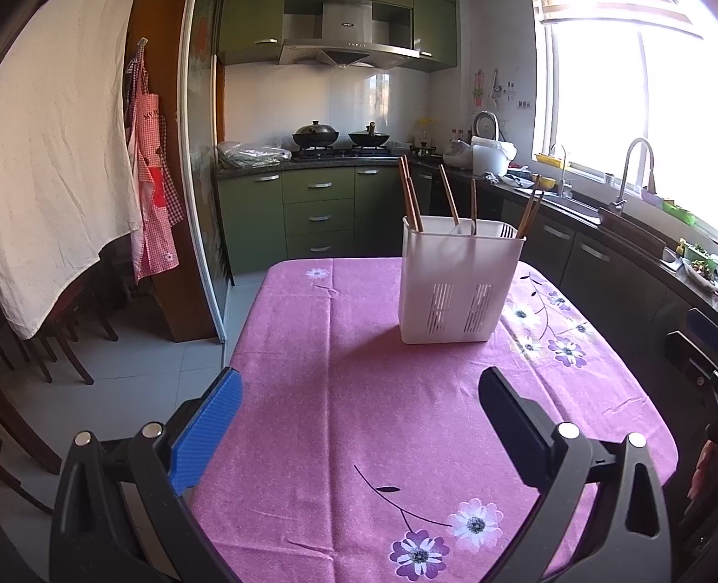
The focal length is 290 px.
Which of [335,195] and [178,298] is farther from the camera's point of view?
[335,195]

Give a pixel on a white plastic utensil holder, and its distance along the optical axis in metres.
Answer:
[459,284], 0.318 metres

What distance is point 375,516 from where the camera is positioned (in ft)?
0.602

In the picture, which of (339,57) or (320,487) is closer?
(320,487)

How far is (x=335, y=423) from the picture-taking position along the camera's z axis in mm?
267

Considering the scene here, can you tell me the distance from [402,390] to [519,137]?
1.863 m

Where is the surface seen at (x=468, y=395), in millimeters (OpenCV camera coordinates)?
(126, 119, 296)

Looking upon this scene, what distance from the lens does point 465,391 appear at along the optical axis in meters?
0.301

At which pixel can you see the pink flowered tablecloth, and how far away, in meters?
(363, 405), 0.289 meters

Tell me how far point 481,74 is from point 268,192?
176.8 centimetres

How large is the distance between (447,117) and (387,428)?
2.369m

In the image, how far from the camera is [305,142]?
174.2 centimetres

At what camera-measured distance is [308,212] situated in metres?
1.773

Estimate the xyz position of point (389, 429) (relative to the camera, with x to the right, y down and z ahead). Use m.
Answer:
(0.031, 0.138, 0.262)

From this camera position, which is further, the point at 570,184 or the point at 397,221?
the point at 397,221

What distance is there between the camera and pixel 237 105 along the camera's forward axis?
1.670 m

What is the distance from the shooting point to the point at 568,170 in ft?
3.832

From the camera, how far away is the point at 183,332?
1.336m

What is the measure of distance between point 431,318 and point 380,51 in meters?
1.968

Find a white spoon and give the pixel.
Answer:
[464,227]
